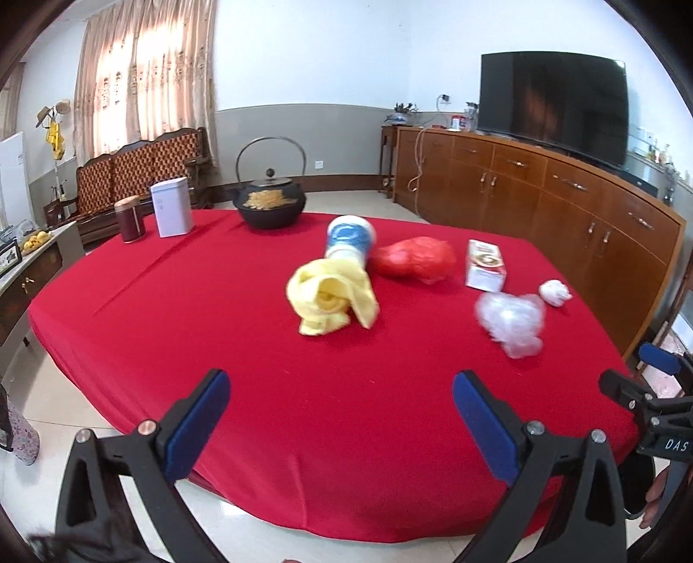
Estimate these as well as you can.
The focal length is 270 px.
The segment joining the white tin near column 171, row 208 and the printed carton near column 484, row 264 has a length of 61.6 cm.
The dark red canister near column 129, row 218 lies at roughly 46.7 cm from the camera.
In the real scene, the bench near column 138, row 169 and the black iron kettle near column 269, row 203 are separated by 238.6 cm, point to point.
In the real scene, the dark red canister near column 129, row 218 and the red table near column 216, row 338 are separated by 48.2 cm, point to point.
In camera coordinates, the red plastic bag near column 413, row 259 has a depth of 33.3 cm.
